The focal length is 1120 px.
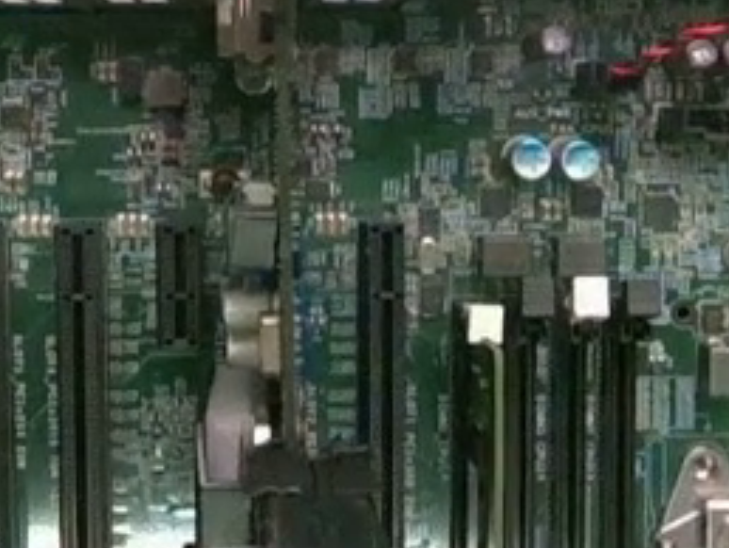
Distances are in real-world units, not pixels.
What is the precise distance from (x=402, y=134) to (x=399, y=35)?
20 millimetres

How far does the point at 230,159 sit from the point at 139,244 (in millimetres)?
26

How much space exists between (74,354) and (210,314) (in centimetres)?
2.9

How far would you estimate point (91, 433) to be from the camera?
0.751 feet

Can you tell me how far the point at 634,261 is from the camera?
0.237 metres

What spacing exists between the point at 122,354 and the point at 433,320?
6.4cm

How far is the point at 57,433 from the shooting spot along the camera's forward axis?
231 millimetres

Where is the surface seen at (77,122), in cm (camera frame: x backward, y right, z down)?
(-22.3, -5.9, -3.1)

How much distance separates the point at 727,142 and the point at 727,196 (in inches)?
0.44

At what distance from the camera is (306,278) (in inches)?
9.09

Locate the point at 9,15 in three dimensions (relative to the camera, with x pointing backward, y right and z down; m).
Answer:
(-0.218, -0.073, -0.053)

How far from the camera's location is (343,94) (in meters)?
0.227

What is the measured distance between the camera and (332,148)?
228 millimetres

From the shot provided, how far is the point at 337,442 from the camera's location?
0.235 m

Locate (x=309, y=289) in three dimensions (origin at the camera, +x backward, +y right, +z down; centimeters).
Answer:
(-23.1, -1.2, 0.3)

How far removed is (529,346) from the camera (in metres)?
0.228

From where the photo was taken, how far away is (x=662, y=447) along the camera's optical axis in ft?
0.795

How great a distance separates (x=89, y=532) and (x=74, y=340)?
4.0 centimetres
